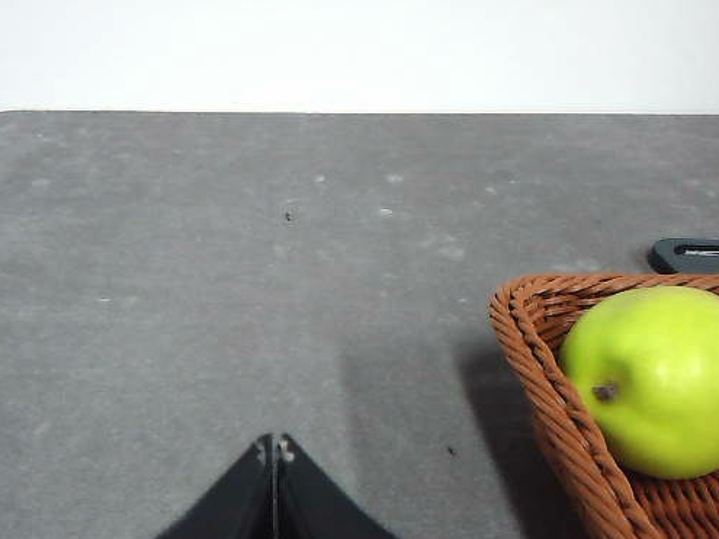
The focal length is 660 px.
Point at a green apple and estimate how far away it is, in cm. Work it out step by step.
Pixel: (644, 359)
Edges: (644, 289), (644, 472)
Span in the image = 472 - 289 = 183 px
Actual span: about 6.9 cm
Distance = focal length * actual span / span in the image = 660 * 6.9 / 183 = 24.9 cm
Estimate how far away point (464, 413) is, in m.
0.319
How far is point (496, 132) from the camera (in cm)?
67.8
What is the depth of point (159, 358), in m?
0.352
